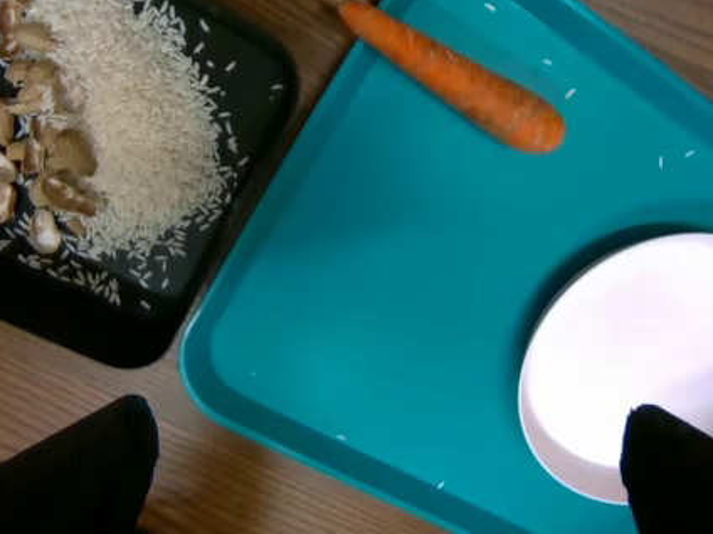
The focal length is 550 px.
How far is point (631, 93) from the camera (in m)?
0.30
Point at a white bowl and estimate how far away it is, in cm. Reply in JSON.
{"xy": [676, 329], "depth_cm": 34.3}
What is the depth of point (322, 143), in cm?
29.1
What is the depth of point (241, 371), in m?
0.33
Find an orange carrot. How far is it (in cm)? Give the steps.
Location: (485, 96)
Endpoints: (339, 10), (561, 143)
Size in pixels = sqrt((561 - 339)^2 + (143 - 10)^2) = 259 px
True size ≈ 12.7 cm
Distance from the camera = focal length * true size / size in pixels = 550 * 12.7 / 259 = 27.0 cm
